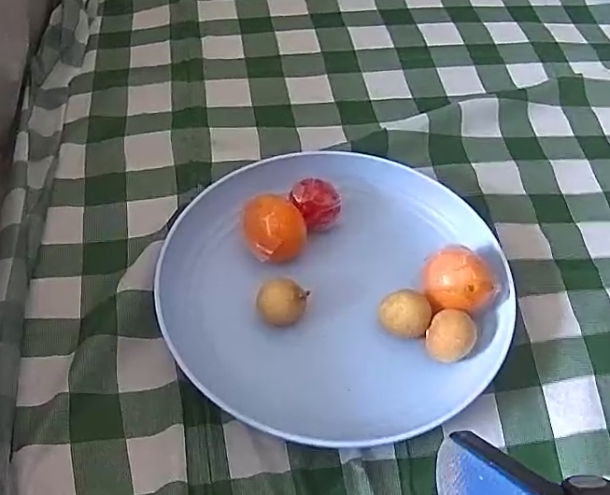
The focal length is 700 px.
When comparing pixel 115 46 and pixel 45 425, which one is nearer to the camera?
pixel 45 425

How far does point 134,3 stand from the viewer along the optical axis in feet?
1.94

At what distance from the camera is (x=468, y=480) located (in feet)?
0.41

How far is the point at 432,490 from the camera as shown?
0.33 m

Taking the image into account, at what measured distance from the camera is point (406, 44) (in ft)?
1.83

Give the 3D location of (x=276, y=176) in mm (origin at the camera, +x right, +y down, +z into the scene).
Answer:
(-17, -45, 435)

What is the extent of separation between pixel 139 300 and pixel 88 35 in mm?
296

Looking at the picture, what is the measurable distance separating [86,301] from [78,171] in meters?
0.11

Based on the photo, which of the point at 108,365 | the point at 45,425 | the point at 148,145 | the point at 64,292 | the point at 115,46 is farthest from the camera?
the point at 115,46

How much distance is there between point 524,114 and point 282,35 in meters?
0.21

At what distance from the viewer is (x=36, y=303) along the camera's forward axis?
0.38 metres

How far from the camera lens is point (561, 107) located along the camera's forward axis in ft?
1.71

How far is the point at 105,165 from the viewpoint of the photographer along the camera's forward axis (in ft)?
1.51

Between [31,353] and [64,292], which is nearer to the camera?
[31,353]

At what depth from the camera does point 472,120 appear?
19.67 inches

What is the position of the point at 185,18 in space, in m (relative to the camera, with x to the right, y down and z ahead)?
(-0.100, -0.199, 0.574)

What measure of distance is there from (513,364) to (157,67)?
347mm

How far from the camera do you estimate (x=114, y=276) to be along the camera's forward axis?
40.2cm

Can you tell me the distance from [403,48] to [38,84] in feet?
0.96

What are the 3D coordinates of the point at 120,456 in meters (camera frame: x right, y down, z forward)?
(-0.091, 0.105, 0.329)

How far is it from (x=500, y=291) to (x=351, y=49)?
10.27 inches

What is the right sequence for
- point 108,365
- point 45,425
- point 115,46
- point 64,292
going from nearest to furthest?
point 45,425 < point 108,365 < point 64,292 < point 115,46

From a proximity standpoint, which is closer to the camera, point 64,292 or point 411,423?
point 411,423
